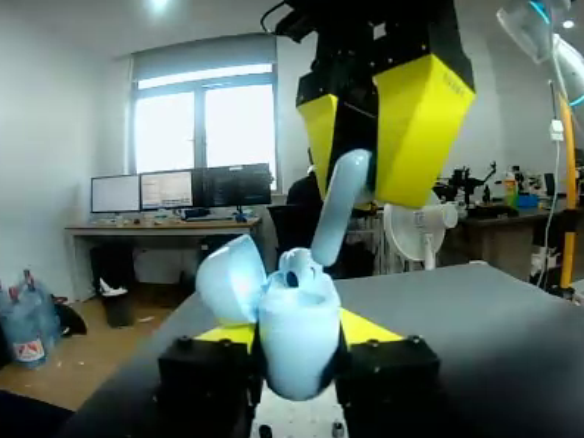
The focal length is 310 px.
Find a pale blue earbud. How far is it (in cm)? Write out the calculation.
Position in the image: (340, 202)
Endpoints: (325, 265), (360, 150)
Span in pixels = sqrt((360 - 325)**2 + (265 - 150)**2) = 120 px
True span ~ 3.4 cm
Depth = focal length * true span / span in pixels = 310 * 3.4 / 120 = 8.8 cm
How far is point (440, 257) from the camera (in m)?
1.85
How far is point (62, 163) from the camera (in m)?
2.15
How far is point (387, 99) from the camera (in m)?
0.08
